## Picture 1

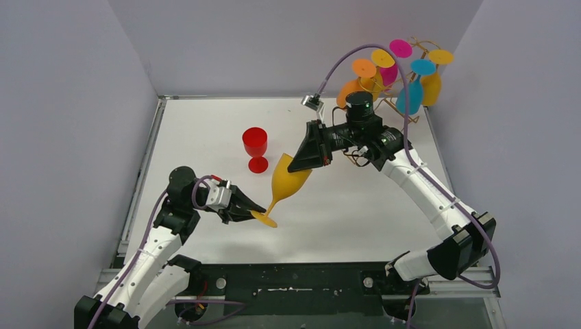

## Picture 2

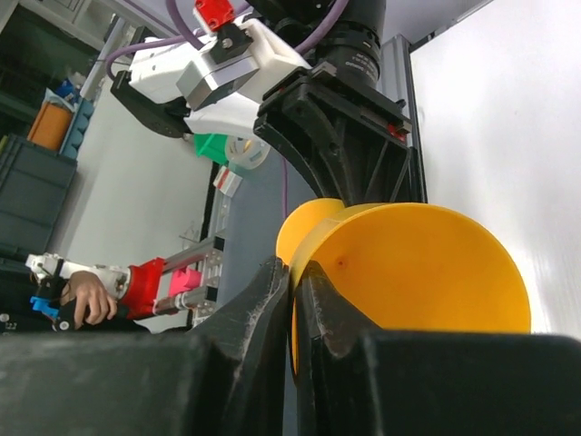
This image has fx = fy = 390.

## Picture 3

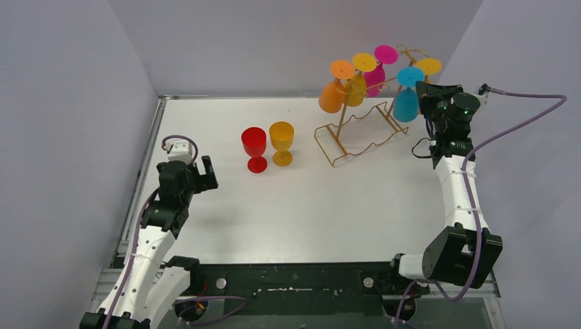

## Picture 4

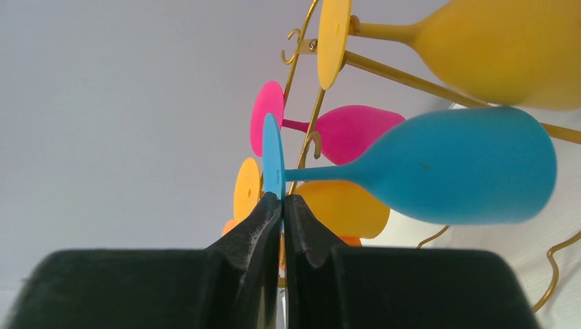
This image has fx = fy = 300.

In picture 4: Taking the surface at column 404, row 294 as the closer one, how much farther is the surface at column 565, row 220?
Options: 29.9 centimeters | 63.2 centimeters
29.9 centimeters
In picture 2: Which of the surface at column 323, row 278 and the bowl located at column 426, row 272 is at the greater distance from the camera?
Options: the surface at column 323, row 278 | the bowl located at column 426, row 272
the bowl located at column 426, row 272
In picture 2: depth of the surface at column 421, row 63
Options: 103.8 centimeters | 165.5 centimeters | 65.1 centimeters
65.1 centimeters
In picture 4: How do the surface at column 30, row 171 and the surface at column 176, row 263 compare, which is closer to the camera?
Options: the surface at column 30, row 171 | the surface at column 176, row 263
the surface at column 176, row 263
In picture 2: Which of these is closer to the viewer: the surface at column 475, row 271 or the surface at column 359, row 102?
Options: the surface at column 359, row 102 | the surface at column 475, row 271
the surface at column 475, row 271
